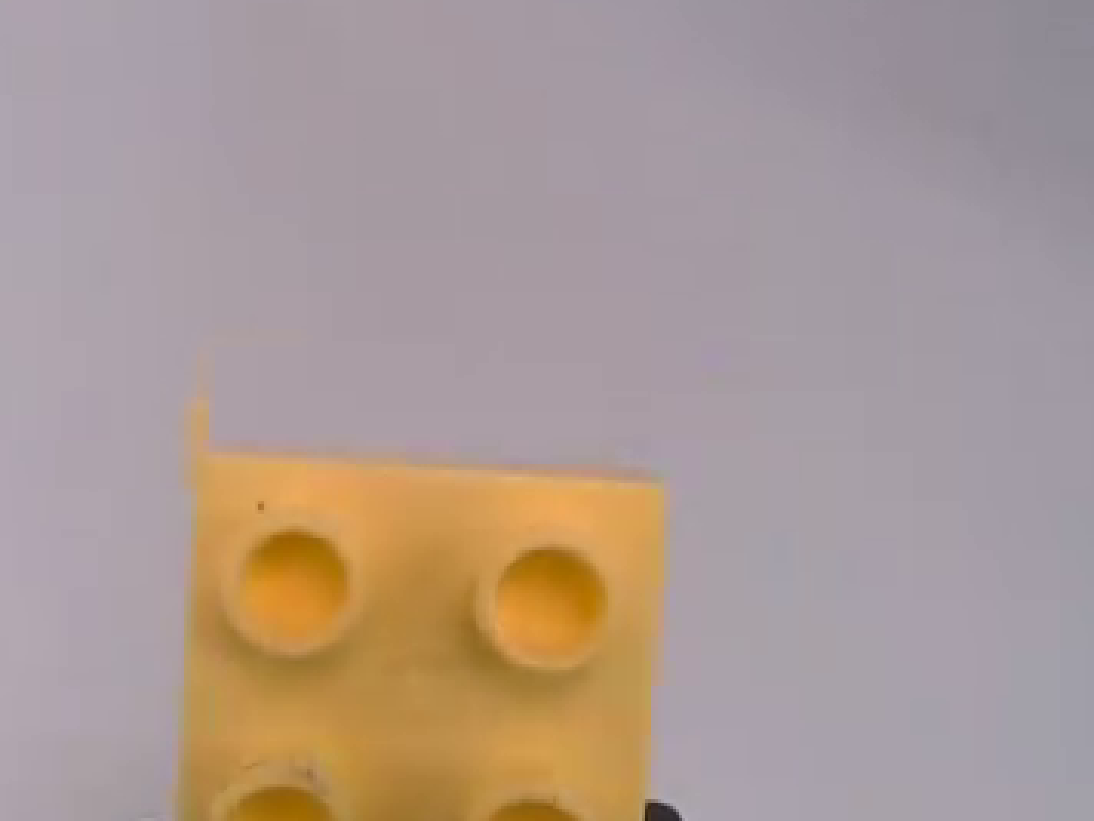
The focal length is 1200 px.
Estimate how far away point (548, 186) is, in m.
0.283
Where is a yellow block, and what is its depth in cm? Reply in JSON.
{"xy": [422, 641], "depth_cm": 7.7}
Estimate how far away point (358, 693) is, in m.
0.077
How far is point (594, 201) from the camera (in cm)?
28.2
